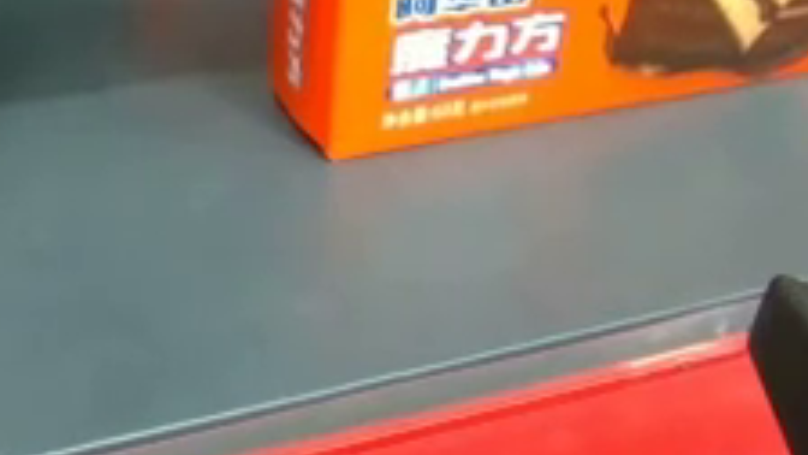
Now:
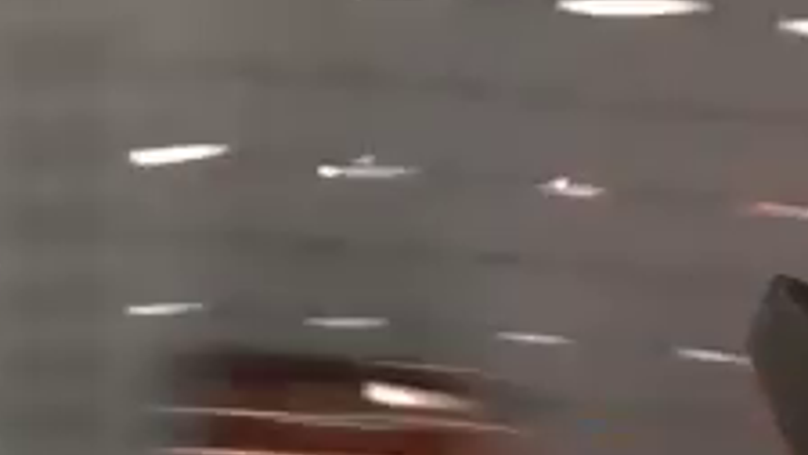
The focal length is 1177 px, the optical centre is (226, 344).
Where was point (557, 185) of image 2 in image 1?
out of view
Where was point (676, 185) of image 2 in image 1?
out of view
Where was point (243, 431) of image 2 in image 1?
out of view
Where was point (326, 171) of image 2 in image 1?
out of view
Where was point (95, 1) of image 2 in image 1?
out of view
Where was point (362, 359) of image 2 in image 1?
out of view
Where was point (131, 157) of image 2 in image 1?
out of view
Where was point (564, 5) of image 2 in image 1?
out of view
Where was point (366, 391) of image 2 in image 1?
out of view
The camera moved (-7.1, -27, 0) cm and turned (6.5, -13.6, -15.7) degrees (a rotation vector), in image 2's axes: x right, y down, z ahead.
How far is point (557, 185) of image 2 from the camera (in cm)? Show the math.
Match in image 1: out of view, so can't triangulate
Depth: about 31.8 cm
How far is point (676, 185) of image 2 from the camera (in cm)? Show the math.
Match in image 1: out of view, so can't triangulate
Depth: about 32.0 cm
